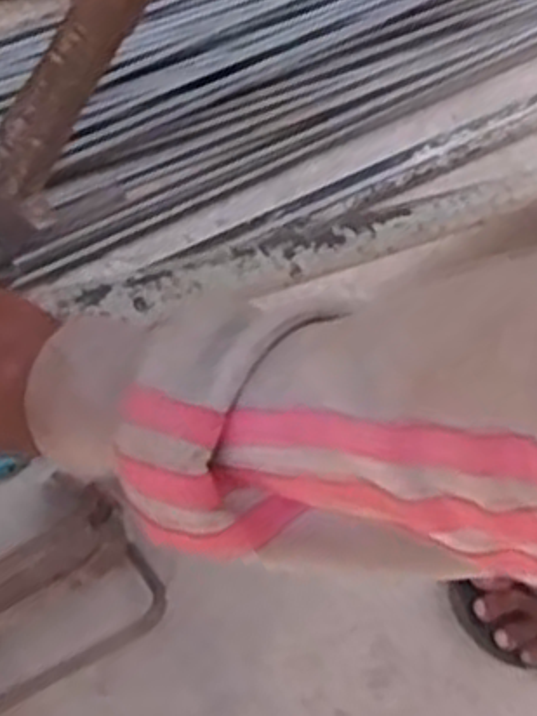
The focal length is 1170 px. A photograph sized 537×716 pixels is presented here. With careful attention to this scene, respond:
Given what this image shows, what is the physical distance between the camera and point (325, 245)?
65.4cm

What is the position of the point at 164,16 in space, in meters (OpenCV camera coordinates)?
(-0.090, -0.294, 1.009)

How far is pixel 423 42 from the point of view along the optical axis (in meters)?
1.064

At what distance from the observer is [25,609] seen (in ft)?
2.723

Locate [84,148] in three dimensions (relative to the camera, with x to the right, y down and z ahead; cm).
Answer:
(-15.1, -17.2, 96.6)

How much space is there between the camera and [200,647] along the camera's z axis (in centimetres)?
89.5

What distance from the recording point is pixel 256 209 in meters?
1.020

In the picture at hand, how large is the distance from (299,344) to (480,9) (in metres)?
0.788

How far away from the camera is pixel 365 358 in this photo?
1.140 ft

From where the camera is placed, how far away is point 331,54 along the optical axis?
103.6 centimetres

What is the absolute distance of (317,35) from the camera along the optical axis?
3.387 ft

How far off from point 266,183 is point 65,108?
24.34 inches

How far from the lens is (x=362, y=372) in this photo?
0.344 metres

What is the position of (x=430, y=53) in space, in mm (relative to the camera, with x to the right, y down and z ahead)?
(147, -278, 1066)
